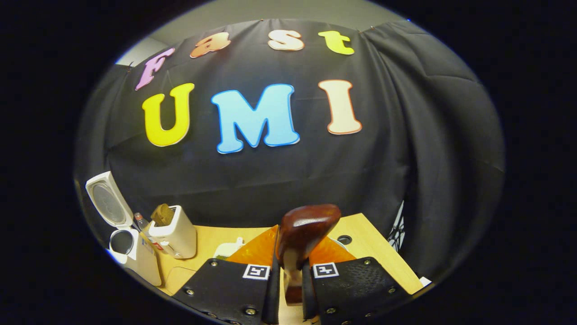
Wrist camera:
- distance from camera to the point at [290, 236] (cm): 6.7
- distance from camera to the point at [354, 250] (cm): 35.8
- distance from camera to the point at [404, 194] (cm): 54.9
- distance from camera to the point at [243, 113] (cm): 52.8
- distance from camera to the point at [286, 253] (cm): 7.4
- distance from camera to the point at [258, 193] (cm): 60.4
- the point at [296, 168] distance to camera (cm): 59.8
